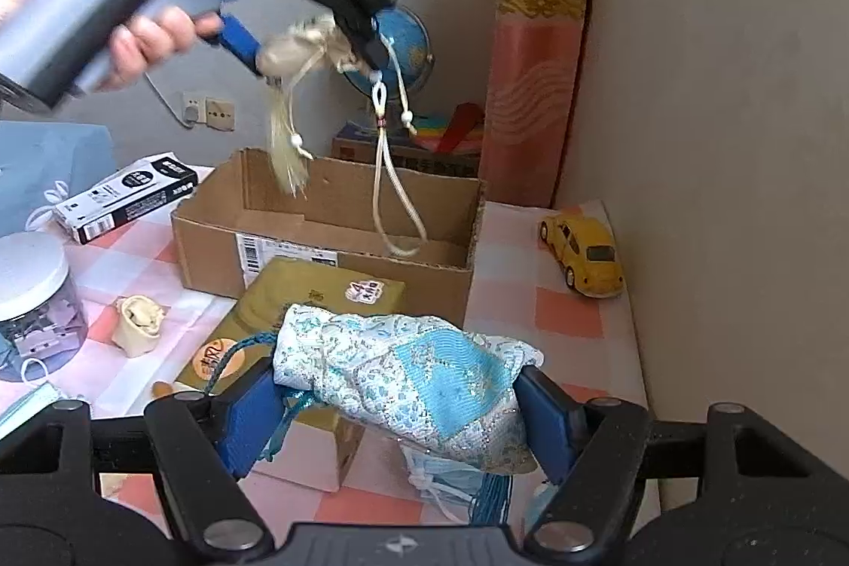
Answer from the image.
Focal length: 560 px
> A laser rangefinder at the camera fires one pulse that strikes both the blue patchwork fabric pouch at (405, 382) and the yellow toy car. Does the reflection off the blue patchwork fabric pouch at (405, 382) come back earlier?
yes
> If a portrait-mode effect kept the foreground crisp and blurred the background, which of the cream pouch at (300, 50) or the blue patchwork fabric pouch at (405, 382) would end up blurrier?
the cream pouch
> To move the yellow toy car away from the middle of the image, do I slide it right or left?
right
> Is the strip of image to the left of the yellow toy car wider than the strip to its right?
yes
